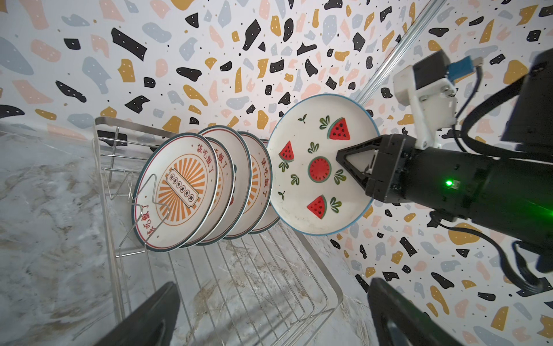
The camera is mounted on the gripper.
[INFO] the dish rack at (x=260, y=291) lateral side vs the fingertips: Left
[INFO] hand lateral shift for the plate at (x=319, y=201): Right 2.9 inches
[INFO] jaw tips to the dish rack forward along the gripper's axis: 7.3 inches
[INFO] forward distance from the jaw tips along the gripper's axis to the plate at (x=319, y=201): 7.8 inches
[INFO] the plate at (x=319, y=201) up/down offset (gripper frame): Down 3.1 inches
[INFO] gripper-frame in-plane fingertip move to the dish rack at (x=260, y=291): Left 1.0 inches and down 10.5 inches
